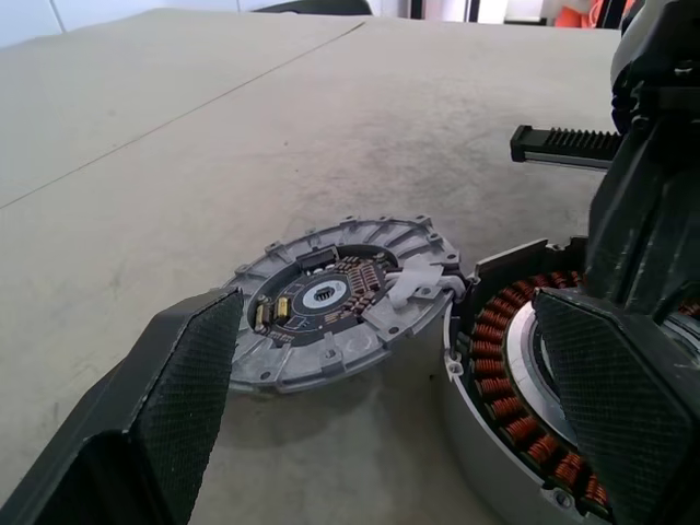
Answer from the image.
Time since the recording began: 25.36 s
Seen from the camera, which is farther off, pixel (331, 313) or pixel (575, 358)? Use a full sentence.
Between pixel (331, 313) and pixel (575, 358), the greater distance from the camera belongs to pixel (331, 313).

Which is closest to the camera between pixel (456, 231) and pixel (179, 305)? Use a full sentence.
Between pixel (456, 231) and pixel (179, 305), the one more in the foreground is pixel (179, 305).

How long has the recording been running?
25.36 s

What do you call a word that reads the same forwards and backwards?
A palindrome

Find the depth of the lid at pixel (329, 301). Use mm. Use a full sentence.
Along the camera's viewing axis, the lid at pixel (329, 301) is 123 mm out.

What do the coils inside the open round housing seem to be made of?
They seem to be wound from copper wire.

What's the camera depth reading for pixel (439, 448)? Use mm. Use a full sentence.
The camera is separated from pixel (439, 448) by 110 mm.

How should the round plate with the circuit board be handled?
Hold it by its outer rim and avoid touching or knocking the electronics in the middle.

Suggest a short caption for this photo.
Gripper working beside an opened electric motor

